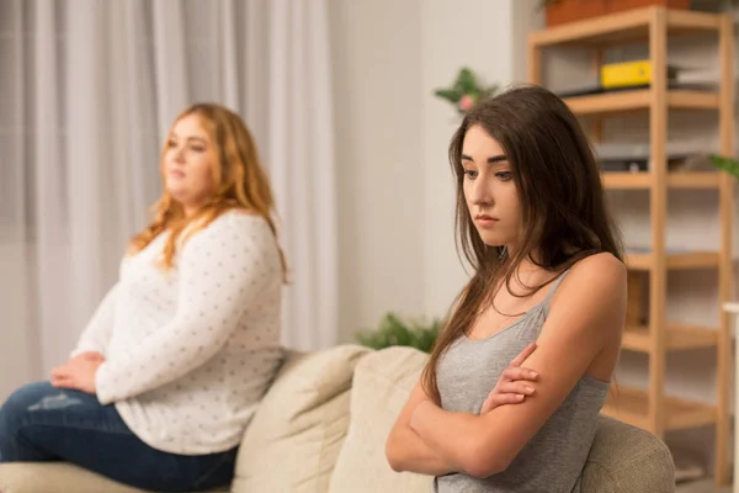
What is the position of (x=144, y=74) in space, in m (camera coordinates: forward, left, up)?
(3.62, 0.85, 0.65)

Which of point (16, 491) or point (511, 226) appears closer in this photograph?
point (511, 226)

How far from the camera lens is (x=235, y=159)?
2.37 metres

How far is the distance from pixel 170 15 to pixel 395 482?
2.41m

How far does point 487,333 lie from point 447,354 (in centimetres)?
7

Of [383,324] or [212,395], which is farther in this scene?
[383,324]

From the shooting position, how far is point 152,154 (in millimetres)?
3645

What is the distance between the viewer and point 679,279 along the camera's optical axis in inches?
142

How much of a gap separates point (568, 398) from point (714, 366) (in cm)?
242

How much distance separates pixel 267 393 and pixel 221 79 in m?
1.86

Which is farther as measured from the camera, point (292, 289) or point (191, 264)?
point (292, 289)

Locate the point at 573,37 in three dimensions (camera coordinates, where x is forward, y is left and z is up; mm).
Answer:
(3523, -748, 766)

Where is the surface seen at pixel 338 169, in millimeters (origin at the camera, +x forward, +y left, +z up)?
(4203, 138, 337)

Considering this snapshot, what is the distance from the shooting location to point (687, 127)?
3529mm

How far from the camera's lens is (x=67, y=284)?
350cm

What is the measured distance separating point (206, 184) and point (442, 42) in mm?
2122

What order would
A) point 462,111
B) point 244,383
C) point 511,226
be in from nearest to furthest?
point 511,226 → point 244,383 → point 462,111

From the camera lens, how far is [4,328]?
3.40 meters

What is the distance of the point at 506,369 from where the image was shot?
1254 mm

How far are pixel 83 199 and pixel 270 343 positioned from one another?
1.45 metres

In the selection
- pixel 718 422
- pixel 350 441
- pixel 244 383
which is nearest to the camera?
pixel 350 441

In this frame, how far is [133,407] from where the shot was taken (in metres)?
2.24

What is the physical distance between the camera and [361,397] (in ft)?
6.45
